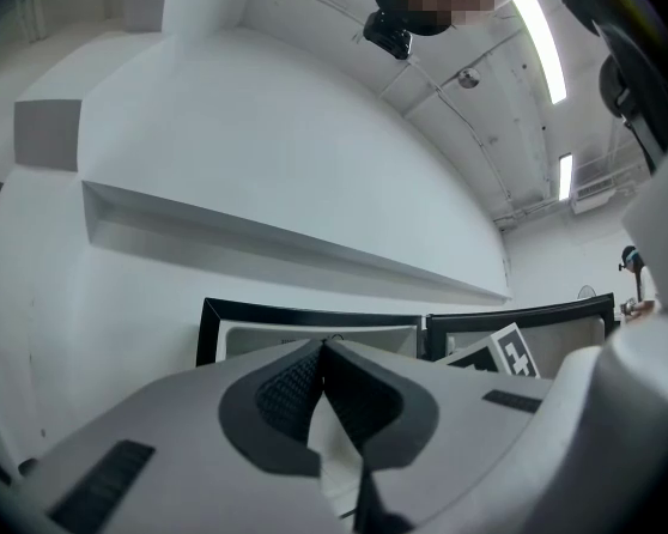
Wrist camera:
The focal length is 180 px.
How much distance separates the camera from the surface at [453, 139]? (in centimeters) ~160.6 centimetres
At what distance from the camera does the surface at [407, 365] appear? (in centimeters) ~7.7 centimetres
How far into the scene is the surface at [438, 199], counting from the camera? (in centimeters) ~131.8 centimetres
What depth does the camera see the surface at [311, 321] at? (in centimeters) ~24.3 centimetres
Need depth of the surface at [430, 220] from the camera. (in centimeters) ~111.9 centimetres
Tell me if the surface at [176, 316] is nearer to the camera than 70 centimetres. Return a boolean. True
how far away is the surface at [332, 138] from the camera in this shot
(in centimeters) ~73.7 centimetres
